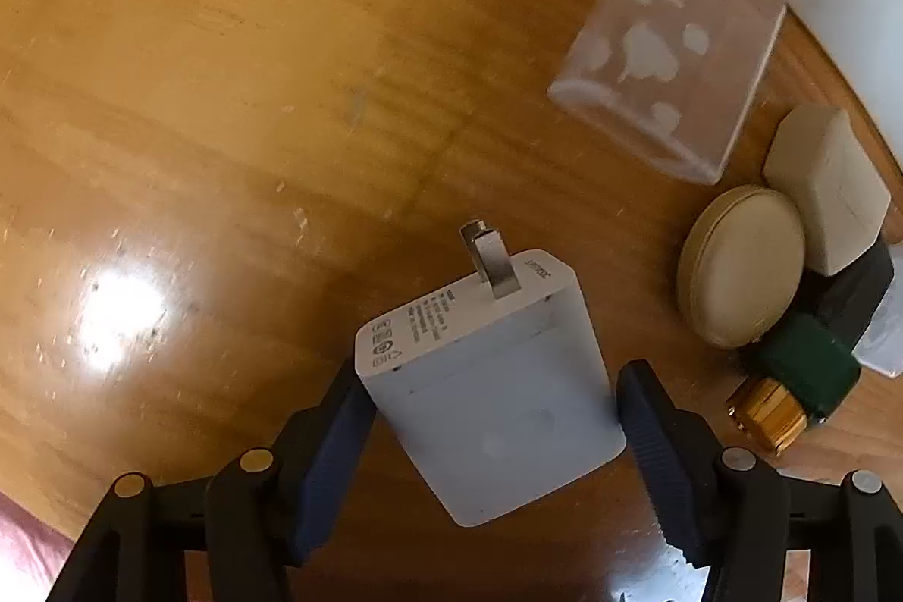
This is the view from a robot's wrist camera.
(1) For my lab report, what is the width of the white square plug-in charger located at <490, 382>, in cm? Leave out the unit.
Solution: 4.8
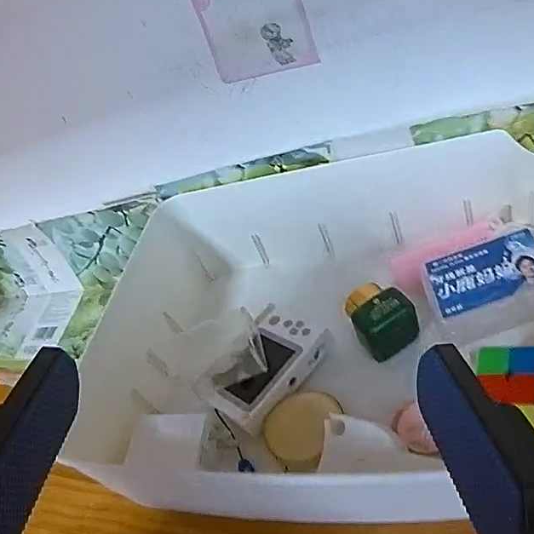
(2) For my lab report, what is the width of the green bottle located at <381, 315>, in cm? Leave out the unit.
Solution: 3.9
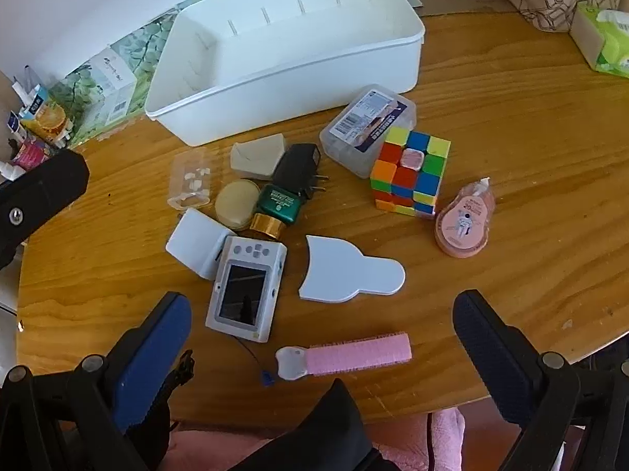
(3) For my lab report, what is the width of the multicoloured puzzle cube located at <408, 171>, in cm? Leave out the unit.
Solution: 5.4
